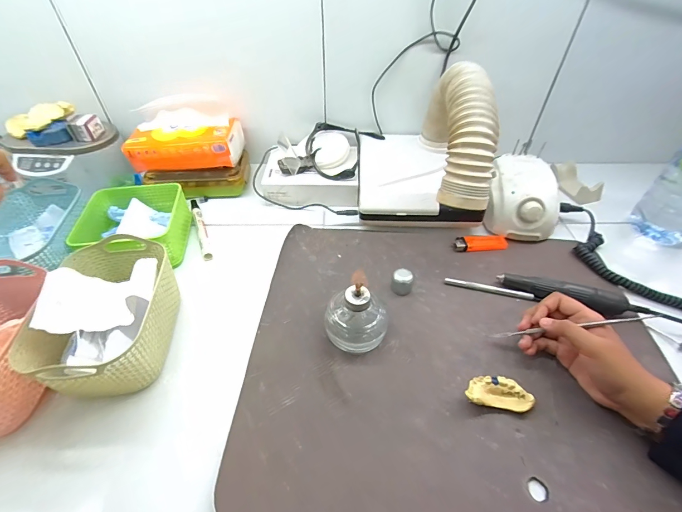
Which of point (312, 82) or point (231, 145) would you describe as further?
point (312, 82)

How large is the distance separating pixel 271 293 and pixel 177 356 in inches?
5.25

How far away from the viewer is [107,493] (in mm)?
314

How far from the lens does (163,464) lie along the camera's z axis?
1.084ft

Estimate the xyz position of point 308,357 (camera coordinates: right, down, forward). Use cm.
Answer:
(-3.8, 11.9, 40.2)

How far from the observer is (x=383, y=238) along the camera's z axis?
540mm

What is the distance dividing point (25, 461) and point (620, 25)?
40.81 inches

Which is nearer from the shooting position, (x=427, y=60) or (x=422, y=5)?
(x=422, y=5)

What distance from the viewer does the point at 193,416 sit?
0.36m

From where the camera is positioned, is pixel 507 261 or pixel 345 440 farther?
pixel 507 261

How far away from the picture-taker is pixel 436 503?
0.991 ft

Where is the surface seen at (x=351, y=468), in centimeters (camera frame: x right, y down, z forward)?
(1.0, 20.2, 32.5)

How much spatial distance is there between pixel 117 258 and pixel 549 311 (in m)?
0.53

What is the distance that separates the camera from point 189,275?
48.8 centimetres

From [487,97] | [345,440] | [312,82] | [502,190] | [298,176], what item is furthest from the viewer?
[312,82]

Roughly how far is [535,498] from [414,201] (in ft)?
1.23

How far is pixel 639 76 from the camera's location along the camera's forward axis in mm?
584

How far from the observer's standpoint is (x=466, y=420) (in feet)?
1.16

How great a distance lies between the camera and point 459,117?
408 millimetres

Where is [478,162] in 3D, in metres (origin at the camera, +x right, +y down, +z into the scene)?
(0.164, -0.111, 0.407)

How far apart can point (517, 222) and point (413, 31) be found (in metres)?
0.34

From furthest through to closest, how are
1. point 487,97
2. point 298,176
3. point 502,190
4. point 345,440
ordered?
1. point 298,176
2. point 502,190
3. point 487,97
4. point 345,440

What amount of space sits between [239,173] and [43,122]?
12.34 inches
